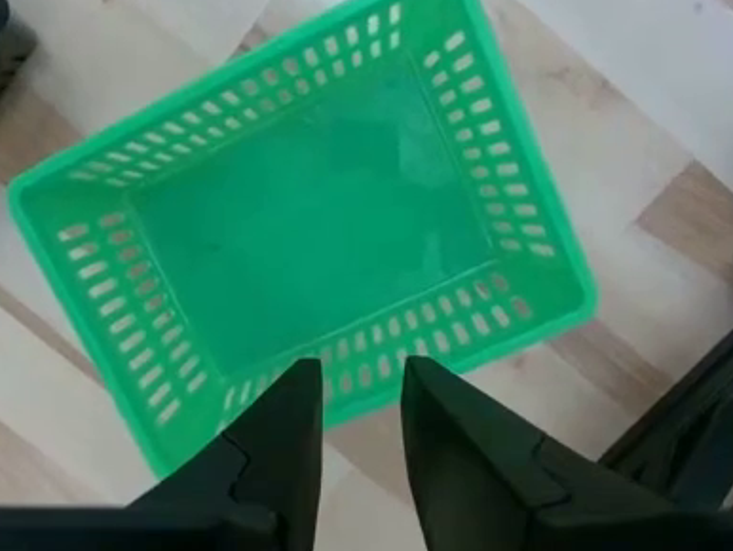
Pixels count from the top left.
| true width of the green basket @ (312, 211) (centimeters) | 15 |
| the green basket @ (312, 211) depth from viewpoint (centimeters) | 24 |
